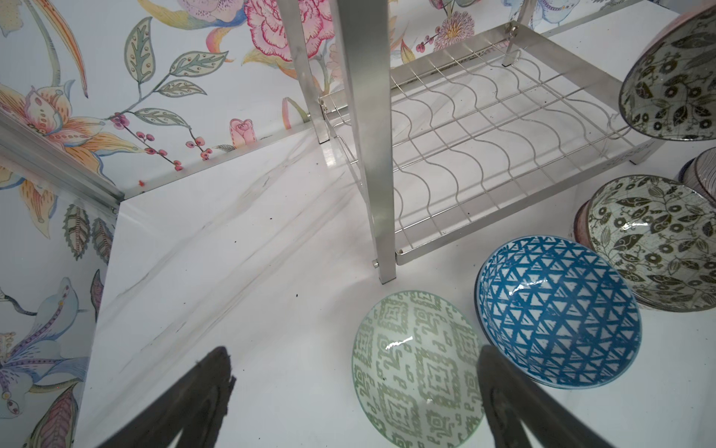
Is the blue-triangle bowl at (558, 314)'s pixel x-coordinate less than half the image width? No.
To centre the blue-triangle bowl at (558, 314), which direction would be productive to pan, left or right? Right.
